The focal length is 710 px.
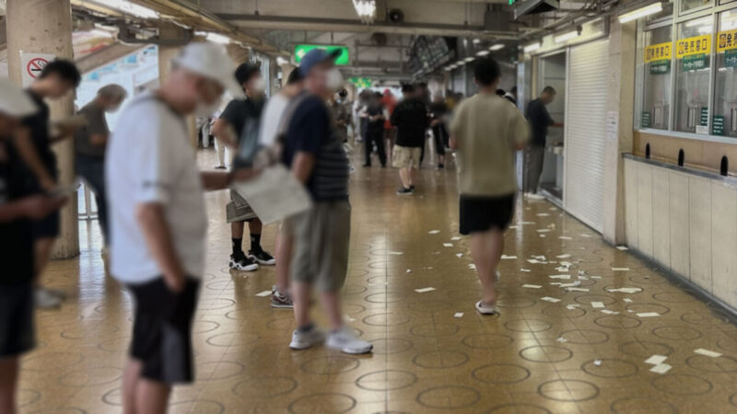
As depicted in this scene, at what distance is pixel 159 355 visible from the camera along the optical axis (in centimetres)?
256

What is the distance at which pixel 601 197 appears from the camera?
8414 millimetres

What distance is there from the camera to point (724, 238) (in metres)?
5.21

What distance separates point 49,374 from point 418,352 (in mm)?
2174

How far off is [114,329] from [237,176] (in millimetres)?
2966

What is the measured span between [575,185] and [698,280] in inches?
159

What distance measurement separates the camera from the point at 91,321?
507 centimetres

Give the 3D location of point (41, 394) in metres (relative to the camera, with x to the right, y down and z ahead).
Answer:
(-1.76, 1.01, 3.81)

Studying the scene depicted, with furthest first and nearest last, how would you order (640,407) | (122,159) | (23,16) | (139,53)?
1. (139,53)
2. (23,16)
3. (640,407)
4. (122,159)

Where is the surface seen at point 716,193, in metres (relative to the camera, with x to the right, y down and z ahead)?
(2.62, -0.10, 5.34)

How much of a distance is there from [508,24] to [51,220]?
1036cm

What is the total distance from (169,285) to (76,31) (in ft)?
45.7

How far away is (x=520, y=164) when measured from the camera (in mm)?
12219

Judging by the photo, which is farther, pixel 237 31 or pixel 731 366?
pixel 237 31

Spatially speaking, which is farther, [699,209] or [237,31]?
[237,31]

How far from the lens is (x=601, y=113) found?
8453 millimetres

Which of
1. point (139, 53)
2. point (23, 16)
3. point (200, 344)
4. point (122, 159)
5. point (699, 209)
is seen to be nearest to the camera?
point (122, 159)

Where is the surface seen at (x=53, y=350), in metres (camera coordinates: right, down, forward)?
(-1.99, 0.91, 4.49)

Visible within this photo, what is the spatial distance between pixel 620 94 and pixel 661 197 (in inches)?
57.0

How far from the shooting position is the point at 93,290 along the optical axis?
5.94m

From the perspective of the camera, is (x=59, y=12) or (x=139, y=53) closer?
(x=59, y=12)

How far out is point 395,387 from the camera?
3.89m

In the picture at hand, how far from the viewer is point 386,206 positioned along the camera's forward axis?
34.6 feet
